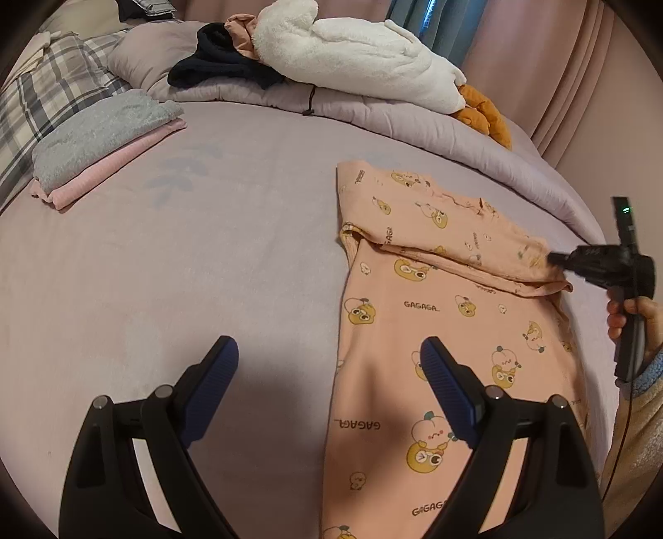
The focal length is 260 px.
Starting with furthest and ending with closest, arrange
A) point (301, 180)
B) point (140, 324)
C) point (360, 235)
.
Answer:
1. point (301, 180)
2. point (360, 235)
3. point (140, 324)

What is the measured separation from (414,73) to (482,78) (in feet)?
2.815

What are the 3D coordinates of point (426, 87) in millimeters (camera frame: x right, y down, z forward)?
(172, -340, 355)

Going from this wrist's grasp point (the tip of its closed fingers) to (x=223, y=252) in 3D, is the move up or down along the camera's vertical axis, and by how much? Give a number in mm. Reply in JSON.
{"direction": "up", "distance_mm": 53}

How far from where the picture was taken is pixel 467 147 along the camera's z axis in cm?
39.6

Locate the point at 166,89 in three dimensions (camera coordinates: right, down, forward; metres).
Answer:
(-0.373, -0.410, 0.367)

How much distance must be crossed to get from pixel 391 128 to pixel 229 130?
0.936 ft

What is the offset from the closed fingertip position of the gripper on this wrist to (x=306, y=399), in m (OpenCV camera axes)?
(-0.018, 0.052, 0.029)

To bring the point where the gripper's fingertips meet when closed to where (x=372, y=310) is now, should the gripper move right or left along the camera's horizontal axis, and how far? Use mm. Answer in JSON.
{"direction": "right", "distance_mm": 30}

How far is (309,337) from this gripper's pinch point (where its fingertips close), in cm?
6.2

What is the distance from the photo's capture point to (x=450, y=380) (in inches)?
3.25

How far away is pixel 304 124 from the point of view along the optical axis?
0.421 meters

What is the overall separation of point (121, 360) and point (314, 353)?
154mm

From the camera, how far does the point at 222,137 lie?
0.349 meters

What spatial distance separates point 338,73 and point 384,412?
0.431m

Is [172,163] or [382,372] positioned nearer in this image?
[382,372]

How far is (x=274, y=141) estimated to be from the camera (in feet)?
1.209

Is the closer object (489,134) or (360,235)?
(360,235)

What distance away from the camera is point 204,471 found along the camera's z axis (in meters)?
0.110

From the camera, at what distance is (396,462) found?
0.136 metres

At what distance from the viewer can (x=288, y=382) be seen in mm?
164

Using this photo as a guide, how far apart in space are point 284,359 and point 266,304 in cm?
4.7

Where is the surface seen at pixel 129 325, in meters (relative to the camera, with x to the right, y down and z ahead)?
(-0.163, 0.042, 0.153)

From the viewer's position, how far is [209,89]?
38.6 centimetres

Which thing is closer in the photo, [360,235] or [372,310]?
[372,310]

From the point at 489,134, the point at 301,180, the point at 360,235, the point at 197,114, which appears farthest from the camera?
the point at 489,134

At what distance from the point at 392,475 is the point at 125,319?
23.4cm
